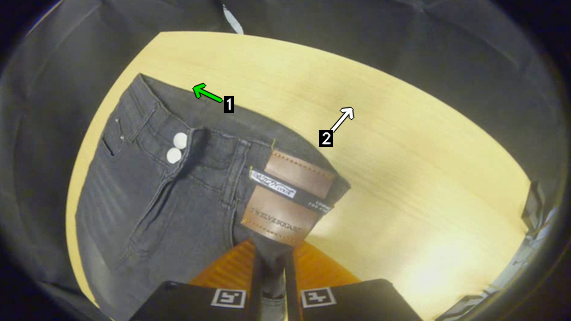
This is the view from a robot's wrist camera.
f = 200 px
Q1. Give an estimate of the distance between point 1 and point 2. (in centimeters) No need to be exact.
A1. 18

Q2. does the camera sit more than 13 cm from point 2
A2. Yes.

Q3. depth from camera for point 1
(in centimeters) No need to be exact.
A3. 21

